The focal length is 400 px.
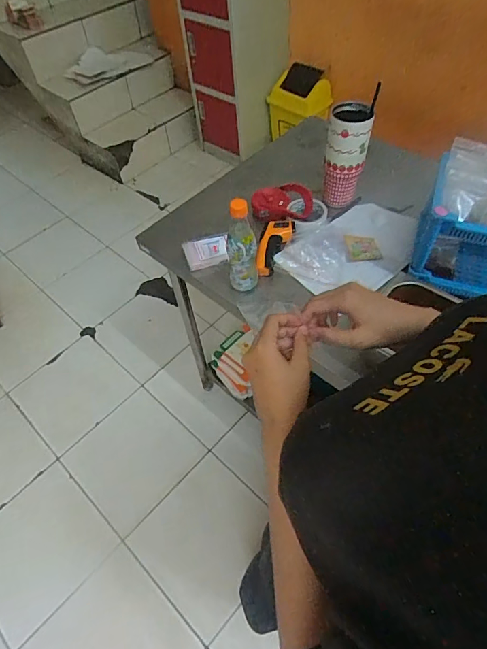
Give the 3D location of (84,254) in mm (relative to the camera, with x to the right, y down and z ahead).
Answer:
(-892, -395, 2274)

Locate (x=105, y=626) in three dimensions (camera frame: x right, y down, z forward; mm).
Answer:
(-433, 946, 1267)

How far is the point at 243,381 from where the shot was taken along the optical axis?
1.391m

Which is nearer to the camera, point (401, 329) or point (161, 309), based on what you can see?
point (401, 329)

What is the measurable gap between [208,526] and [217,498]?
0.093 m

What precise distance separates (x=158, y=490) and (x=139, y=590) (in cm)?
31.2

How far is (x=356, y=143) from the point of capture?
2.850ft

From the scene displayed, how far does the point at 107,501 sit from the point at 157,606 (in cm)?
38.1

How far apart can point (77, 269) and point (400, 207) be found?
6.017ft

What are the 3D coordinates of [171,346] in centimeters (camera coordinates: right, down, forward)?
(-32.0, 9.9, 180.5)

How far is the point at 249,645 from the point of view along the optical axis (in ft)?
3.896

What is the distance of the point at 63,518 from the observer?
56.29 inches

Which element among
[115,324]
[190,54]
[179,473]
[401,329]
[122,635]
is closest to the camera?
[401,329]

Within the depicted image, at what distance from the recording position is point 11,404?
5.578ft

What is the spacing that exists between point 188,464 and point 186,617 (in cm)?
48.6

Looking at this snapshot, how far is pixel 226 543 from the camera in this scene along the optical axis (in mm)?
1326

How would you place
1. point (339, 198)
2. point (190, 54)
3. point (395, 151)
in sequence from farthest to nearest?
point (190, 54), point (395, 151), point (339, 198)

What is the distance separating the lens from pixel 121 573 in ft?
4.394

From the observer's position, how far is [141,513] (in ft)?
4.735

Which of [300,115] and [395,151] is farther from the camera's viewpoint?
[300,115]

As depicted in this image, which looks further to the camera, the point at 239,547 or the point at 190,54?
the point at 190,54

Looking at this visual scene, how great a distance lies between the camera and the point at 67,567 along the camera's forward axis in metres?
1.334

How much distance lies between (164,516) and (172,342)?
724 millimetres
